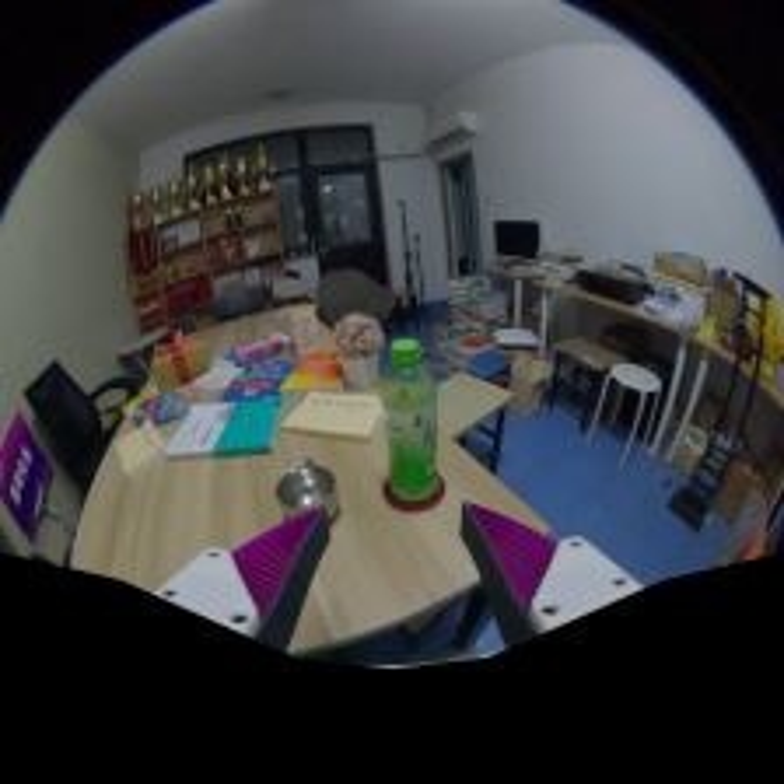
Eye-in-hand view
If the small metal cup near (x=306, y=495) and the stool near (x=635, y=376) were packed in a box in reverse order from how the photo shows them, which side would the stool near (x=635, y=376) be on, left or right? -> left
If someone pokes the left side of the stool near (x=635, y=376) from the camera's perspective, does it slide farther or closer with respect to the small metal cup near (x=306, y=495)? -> farther
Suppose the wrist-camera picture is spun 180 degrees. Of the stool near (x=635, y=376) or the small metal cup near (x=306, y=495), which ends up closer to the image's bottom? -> the stool
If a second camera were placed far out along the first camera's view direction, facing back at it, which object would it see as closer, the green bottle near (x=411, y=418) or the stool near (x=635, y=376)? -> the stool
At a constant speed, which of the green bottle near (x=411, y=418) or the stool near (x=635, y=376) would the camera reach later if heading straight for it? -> the stool
